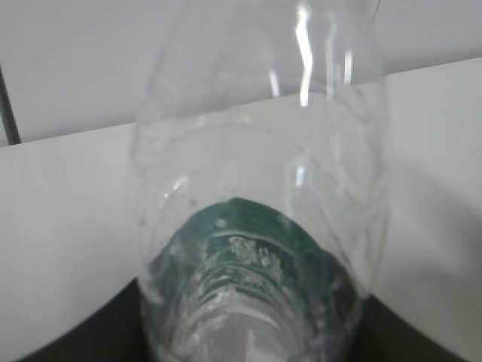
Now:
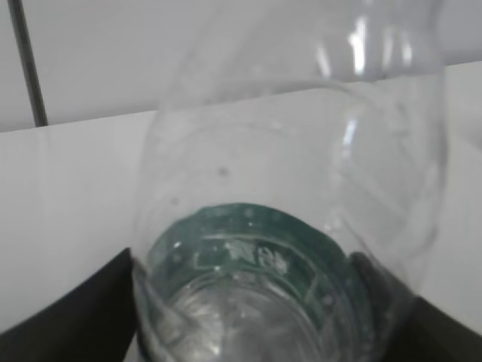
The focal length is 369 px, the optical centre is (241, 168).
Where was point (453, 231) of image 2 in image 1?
[392, 243]
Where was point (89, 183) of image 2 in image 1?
[62, 205]
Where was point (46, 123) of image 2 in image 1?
[19, 141]
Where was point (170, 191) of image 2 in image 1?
[139, 210]
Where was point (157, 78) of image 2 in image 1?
[128, 94]
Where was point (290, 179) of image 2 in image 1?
[252, 195]
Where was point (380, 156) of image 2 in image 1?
[336, 169]
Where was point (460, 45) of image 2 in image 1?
[420, 51]
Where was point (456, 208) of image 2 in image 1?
[397, 220]
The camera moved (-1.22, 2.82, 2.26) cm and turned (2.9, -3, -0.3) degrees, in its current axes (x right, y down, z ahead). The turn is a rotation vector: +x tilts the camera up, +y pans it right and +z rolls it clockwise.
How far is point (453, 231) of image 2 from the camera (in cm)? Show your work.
In image 1: (392, 243)
Lens distortion: small
With the camera's turn undone = (392, 243) rotated by (-2.9, 3, 0.3) degrees = (417, 266)
Parallax in x = 417 - 453 = -36 px
Pixels from centre = 417 - 241 = 176 px
Depth = (focal length * move right - pixels from centre * move ahead) / parallax = (369 * (-1.22) - 176 * 2.26) / (-36) = (-450.18 - 397.76) / (-36) = -847.94 / (-36) = 23.6 cm
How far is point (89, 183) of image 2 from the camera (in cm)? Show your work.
In image 1: (62, 205)
Lens distortion: small
With the camera's turn undone = (62, 205) rotated by (-2.9, 3, 0.3) degrees = (84, 222)
Parallax in y = 222 - 183 = 39 px
Pixels from centre = 222 - 168 = 54 px
Depth = (focal length * move down - pixels from centre * move ahead) / parallax = (369 * 2.82 - 54 * 2.26) / 39 = (1040.58 - 122.04) / 39 = 918.54 / 39 = 23.6 cm
